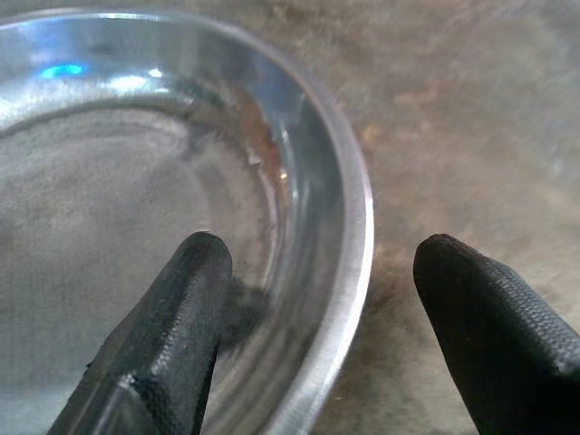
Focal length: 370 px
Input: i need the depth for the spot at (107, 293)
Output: around 114 mm
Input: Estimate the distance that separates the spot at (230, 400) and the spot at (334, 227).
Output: around 50 mm
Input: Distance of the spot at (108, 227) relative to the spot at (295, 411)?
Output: around 94 mm
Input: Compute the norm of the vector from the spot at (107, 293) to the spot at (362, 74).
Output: around 145 mm
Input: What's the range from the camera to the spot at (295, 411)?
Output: around 66 mm
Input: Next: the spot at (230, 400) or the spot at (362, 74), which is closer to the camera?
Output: the spot at (230, 400)
